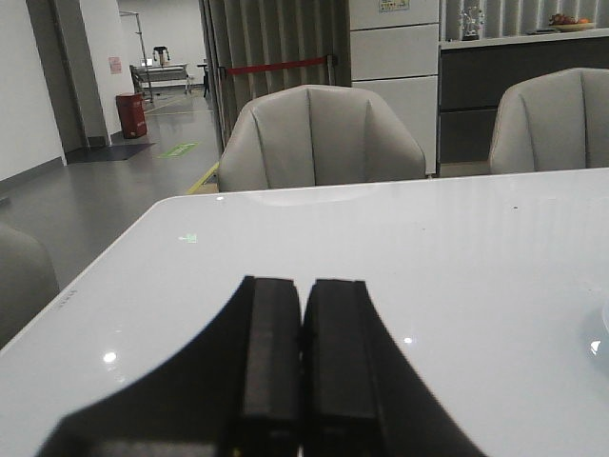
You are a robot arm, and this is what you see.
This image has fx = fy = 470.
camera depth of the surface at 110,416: 7 cm
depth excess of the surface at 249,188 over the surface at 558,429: 77 cm
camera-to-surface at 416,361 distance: 40 cm
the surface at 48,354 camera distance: 46 cm
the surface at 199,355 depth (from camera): 8 cm
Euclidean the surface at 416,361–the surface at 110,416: 37 cm
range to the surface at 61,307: 55 cm
